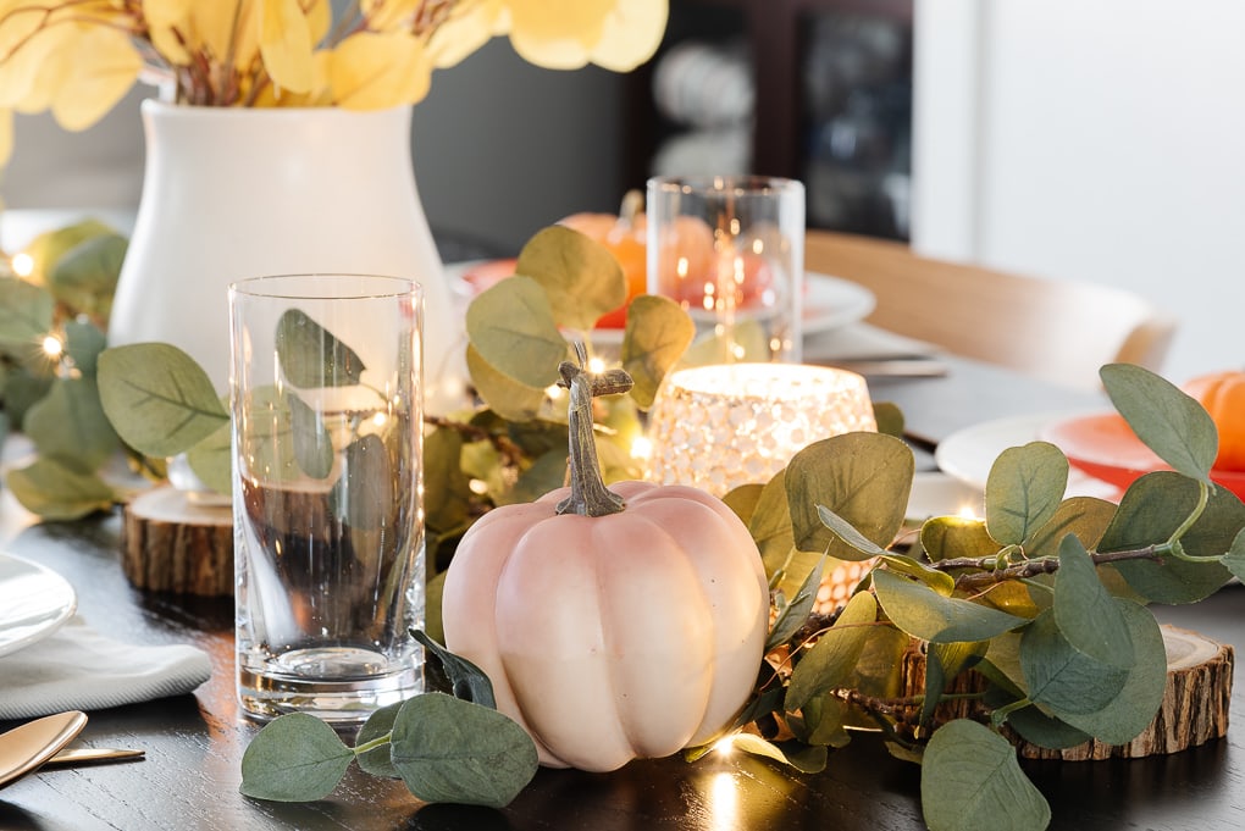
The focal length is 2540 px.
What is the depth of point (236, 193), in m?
1.136
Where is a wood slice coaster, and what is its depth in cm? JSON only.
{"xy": [1171, 723], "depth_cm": 87.2}
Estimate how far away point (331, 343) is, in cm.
85.6
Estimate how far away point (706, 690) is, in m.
0.836
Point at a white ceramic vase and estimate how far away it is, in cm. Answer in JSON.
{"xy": [275, 226], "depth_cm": 114.1}
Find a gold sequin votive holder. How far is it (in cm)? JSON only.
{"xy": [747, 421], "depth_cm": 95.9}
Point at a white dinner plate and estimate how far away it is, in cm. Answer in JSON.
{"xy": [997, 439], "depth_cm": 120.6}
